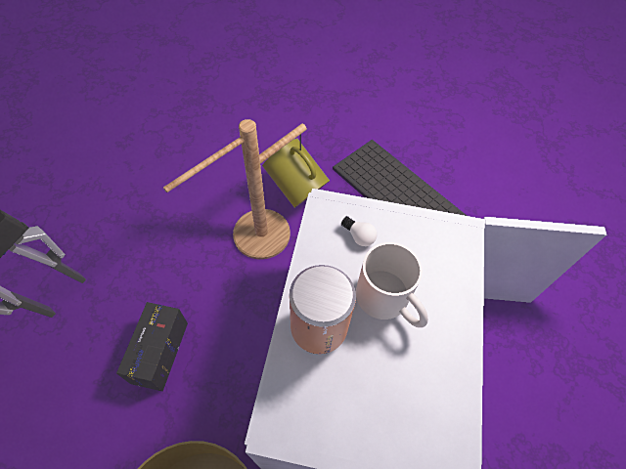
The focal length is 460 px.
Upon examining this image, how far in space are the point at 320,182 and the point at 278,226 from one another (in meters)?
0.143

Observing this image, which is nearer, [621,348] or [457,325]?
[457,325]

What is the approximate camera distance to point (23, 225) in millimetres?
555

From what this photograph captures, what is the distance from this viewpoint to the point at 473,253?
2.176 ft

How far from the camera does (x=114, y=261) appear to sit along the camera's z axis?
93.8 centimetres

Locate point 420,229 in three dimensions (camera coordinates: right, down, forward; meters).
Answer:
(0.159, -0.008, 0.682)

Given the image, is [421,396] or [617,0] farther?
[617,0]

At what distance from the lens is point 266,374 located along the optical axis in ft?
1.862

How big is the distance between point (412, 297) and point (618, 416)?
0.550 meters

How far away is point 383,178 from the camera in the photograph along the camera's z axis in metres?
1.048

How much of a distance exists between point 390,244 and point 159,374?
467 millimetres

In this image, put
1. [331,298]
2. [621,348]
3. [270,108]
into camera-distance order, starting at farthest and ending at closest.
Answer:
[270,108] → [621,348] → [331,298]

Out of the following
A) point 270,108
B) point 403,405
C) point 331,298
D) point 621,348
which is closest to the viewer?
point 331,298

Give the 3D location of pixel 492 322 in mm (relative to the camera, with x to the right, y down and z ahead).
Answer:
(348, 171, 891)

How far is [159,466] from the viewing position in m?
0.704

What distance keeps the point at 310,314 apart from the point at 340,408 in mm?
140

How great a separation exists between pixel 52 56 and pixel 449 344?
1268mm

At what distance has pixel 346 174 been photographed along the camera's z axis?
41.38 inches

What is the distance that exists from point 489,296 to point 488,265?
0.135m

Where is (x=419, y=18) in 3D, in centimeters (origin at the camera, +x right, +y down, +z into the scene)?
(31.8, -65.0, 138.1)

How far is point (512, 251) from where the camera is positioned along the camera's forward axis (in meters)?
0.751

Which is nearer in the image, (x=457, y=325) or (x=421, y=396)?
(x=421, y=396)

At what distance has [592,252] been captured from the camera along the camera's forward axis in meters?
0.978
